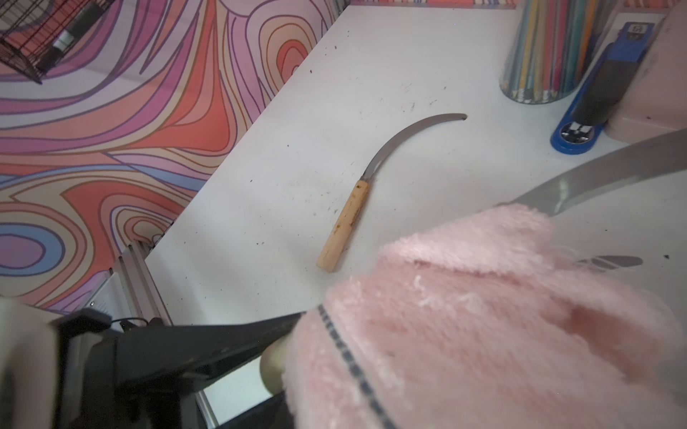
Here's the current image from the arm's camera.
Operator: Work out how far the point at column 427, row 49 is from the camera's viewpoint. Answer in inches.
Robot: about 16.8 in
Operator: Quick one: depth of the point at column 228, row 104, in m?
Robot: about 0.554 m
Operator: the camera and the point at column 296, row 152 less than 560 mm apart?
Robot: yep
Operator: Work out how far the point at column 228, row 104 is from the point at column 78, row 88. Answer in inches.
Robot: about 9.6 in
